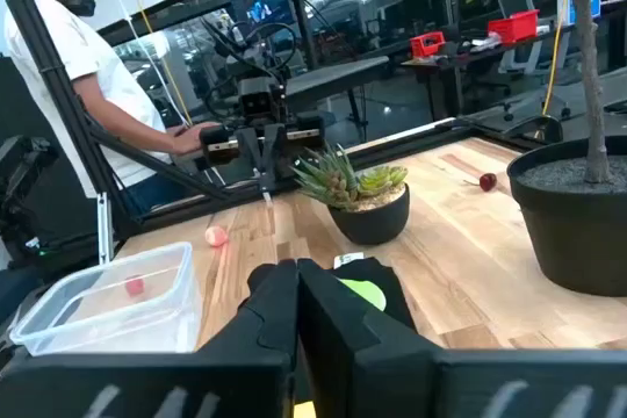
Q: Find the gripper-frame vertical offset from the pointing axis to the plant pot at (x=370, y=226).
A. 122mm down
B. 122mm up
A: A
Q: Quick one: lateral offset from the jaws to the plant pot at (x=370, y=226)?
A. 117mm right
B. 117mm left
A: A
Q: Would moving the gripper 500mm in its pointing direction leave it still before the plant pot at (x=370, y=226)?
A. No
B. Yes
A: A
